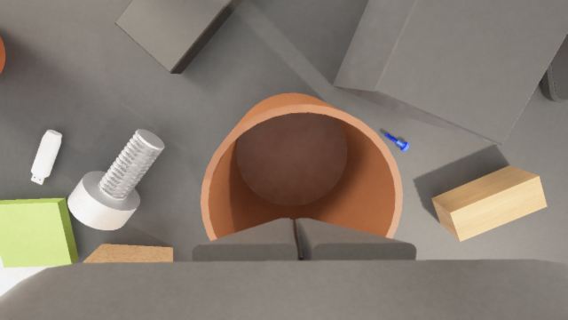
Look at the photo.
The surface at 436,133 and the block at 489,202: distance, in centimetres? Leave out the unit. 5.6
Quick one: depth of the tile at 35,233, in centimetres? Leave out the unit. 22.4
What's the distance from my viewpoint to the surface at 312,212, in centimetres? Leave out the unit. 21.2
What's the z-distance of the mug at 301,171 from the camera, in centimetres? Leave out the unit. 22.1
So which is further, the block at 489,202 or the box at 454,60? block
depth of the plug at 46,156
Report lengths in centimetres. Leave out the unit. 21.1
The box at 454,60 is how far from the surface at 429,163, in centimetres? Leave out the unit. 12.3
